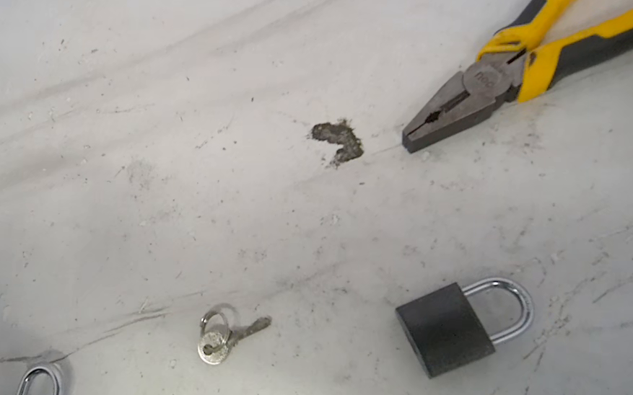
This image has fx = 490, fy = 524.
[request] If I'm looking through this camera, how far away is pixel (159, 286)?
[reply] 263 millimetres
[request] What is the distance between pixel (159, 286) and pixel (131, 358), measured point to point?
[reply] 41 millimetres
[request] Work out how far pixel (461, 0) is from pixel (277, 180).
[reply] 135 millimetres
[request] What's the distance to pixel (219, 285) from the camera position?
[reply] 259 millimetres
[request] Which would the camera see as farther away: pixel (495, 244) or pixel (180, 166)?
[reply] pixel (180, 166)
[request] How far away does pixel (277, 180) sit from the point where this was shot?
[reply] 280 millimetres
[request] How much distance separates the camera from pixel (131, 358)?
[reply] 247 millimetres
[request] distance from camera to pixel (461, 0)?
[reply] 310 millimetres
